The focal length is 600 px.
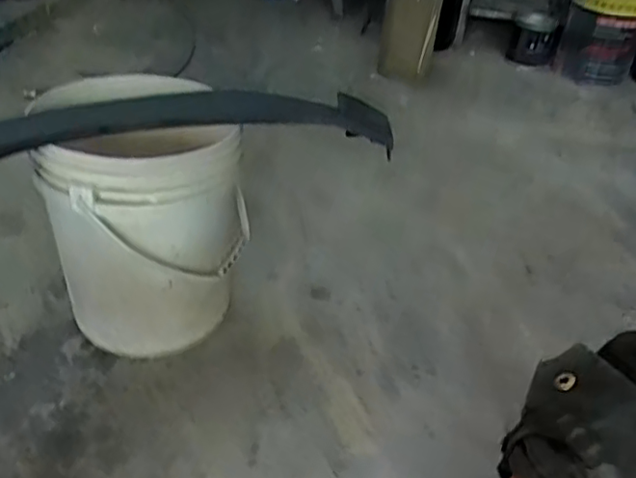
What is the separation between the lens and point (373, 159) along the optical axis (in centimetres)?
117.6

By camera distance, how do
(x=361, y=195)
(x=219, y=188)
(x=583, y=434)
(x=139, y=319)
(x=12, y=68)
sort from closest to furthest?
(x=583, y=434) → (x=219, y=188) → (x=139, y=319) → (x=361, y=195) → (x=12, y=68)

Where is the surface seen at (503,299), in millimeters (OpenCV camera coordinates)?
(353, 115, 1139)

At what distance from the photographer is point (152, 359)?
94.0 cm

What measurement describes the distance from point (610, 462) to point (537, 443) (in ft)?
0.116

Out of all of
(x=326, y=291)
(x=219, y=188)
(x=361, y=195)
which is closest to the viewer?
(x=219, y=188)

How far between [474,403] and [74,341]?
64.5 centimetres

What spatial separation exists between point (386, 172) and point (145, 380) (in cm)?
63.1

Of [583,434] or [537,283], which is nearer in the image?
[583,434]

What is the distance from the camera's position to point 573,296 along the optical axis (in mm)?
1188

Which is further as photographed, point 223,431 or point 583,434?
point 223,431

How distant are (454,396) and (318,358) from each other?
0.227 m

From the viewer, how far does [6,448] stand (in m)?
0.787

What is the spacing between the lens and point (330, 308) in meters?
1.075

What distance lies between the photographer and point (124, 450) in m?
0.808

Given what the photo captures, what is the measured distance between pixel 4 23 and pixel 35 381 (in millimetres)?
1288

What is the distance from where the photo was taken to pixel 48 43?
1890 millimetres

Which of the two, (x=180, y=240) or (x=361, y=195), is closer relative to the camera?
(x=180, y=240)

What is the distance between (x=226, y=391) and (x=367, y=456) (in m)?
0.232

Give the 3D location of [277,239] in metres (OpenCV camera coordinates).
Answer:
(-0.085, 0.001, 1.241)

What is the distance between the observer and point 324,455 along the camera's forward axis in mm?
839

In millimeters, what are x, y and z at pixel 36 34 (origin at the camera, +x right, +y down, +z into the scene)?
(-882, -641, 1872)

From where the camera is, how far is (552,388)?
34.8cm
